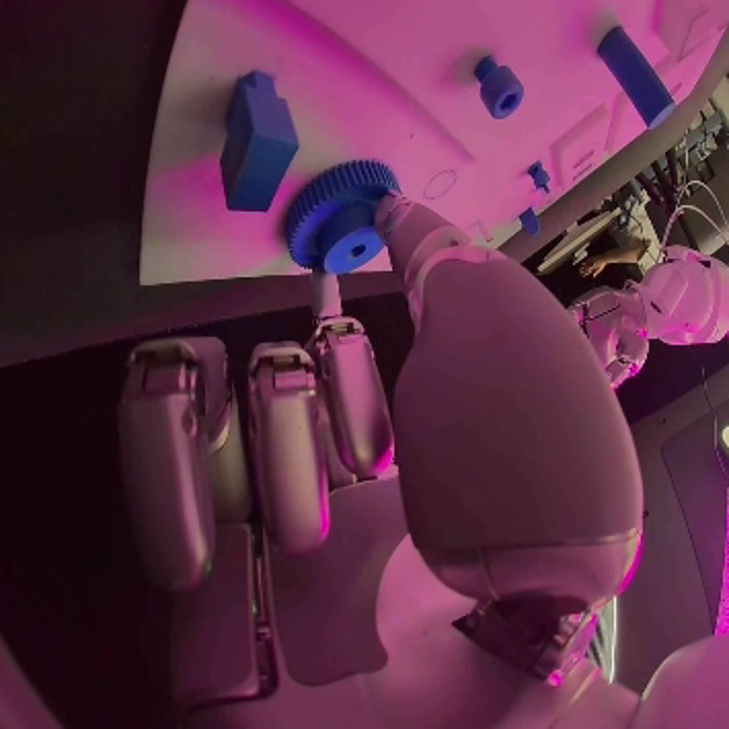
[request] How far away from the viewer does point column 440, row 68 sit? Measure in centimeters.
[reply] 6.1 centimeters.
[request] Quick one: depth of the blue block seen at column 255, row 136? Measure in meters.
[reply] 0.049 meters.
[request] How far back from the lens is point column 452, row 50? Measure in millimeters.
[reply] 56 millimeters.
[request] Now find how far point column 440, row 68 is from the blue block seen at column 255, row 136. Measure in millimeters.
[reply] 57 millimeters.
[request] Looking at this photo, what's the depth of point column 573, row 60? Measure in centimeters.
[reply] 6.5 centimeters.
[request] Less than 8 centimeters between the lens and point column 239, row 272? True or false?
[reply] False.
